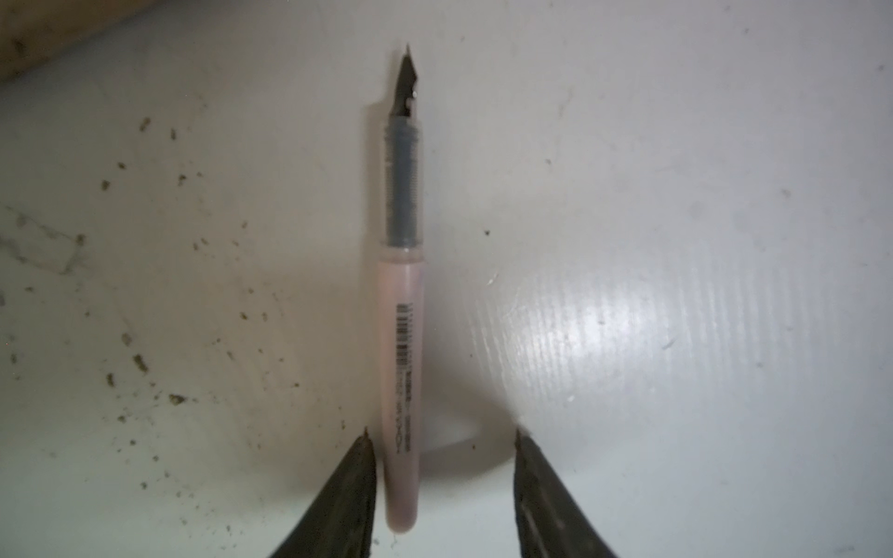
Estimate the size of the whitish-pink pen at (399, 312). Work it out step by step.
Physical span ≈ 12.5 cm
Opposite edges: (396, 531), (404, 55)
Span in pixels = √((404 - 396)² + (531 - 55)²) = 476 px
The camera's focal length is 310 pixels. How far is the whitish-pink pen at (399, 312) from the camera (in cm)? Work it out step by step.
Depth = focal length · physical span / span in pixels = 310 · 12.5 / 476 = 8.1 cm
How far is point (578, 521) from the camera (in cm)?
6.3
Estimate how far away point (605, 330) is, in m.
0.09
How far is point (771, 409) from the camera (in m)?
0.10
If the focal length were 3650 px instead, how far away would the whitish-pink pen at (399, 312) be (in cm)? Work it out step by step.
Depth = focal length · physical span / span in pixels = 3650 · 12.5 / 476 = 95.9 cm
